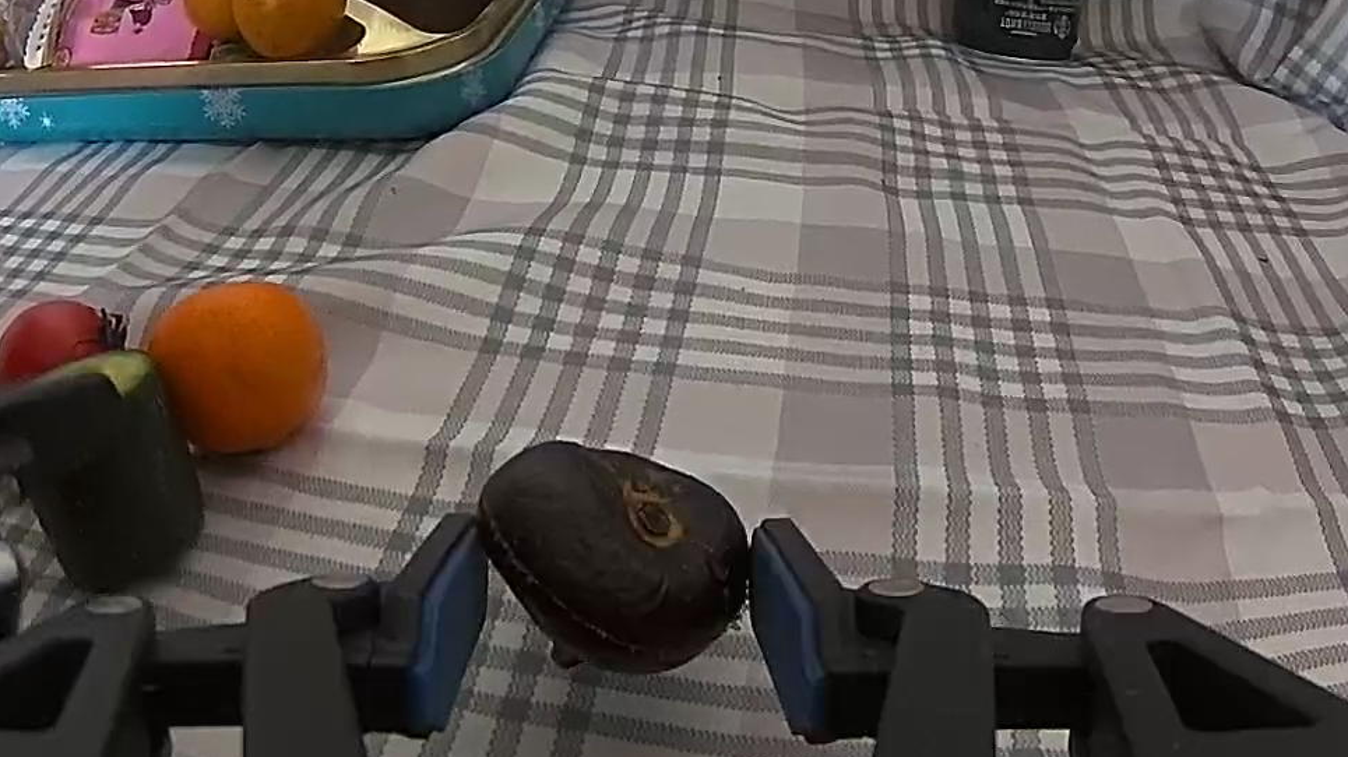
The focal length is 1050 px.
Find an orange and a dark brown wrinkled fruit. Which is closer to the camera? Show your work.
Orange: pixel (238, 366), depth ≈ 20.7 cm
Dark brown wrinkled fruit: pixel (615, 576), depth ≈ 12.9 cm
Compare the depths: 12.9 < 20.7
Closer: dark brown wrinkled fruit
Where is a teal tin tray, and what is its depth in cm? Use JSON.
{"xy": [210, 108], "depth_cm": 33.7}
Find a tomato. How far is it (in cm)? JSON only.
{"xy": [42, 338], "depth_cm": 21.5}
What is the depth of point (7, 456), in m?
0.14
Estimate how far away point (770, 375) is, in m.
0.24
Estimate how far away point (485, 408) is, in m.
0.24
